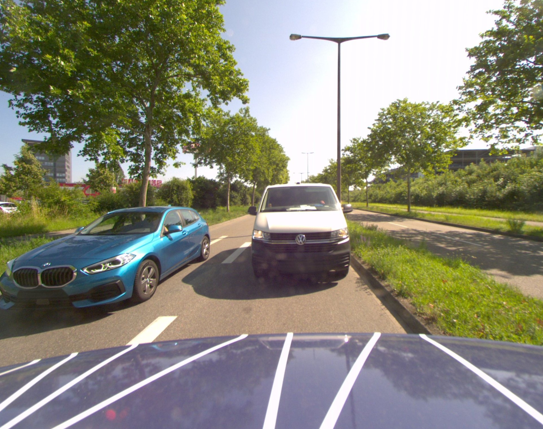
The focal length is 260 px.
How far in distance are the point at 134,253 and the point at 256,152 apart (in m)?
21.5

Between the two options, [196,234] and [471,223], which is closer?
[196,234]

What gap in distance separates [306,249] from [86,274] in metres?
3.11

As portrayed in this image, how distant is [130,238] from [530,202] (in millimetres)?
31960

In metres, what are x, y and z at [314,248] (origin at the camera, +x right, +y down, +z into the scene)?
(0.74, 0.58, 4.42)

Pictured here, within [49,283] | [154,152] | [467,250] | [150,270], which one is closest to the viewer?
[49,283]

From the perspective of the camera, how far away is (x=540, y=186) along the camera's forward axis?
20.6 metres

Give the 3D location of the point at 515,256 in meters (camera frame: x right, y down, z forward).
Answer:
(7.39, 1.26, 7.33)

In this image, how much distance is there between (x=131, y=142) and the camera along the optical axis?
45.1ft

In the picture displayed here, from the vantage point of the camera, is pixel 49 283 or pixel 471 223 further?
pixel 471 223

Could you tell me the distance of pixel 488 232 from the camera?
38.6 feet

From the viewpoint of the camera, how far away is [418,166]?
2557 centimetres

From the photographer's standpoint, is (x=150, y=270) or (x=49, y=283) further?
(x=150, y=270)

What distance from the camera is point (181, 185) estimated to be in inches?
1202

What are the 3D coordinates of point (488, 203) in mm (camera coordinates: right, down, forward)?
(24703, -1242, 27417)

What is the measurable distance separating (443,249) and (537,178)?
23621mm

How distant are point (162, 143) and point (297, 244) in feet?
36.4

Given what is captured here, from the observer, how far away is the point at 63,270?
11.9 ft

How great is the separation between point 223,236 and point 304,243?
853cm

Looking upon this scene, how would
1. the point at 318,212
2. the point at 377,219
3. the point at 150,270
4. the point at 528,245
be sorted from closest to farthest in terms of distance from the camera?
1. the point at 150,270
2. the point at 318,212
3. the point at 528,245
4. the point at 377,219

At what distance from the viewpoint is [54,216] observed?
16.4m

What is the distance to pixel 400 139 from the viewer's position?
24.6 m

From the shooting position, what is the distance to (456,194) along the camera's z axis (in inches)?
1323
